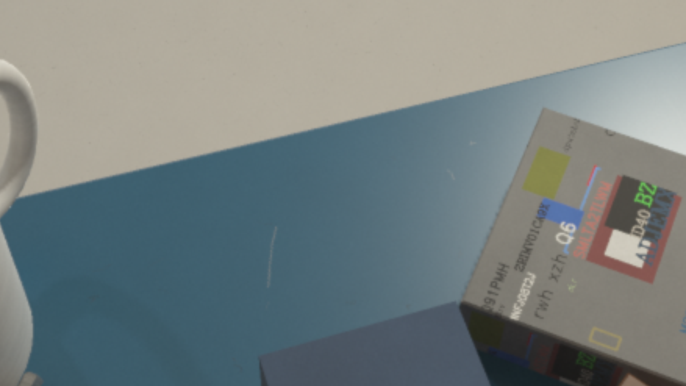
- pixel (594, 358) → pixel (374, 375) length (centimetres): 8
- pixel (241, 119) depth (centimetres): 131
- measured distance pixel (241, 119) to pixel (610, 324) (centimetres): 87
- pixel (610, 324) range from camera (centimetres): 47
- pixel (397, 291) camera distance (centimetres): 51
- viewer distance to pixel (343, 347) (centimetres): 44
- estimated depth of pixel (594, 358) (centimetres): 47
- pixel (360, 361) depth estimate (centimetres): 44
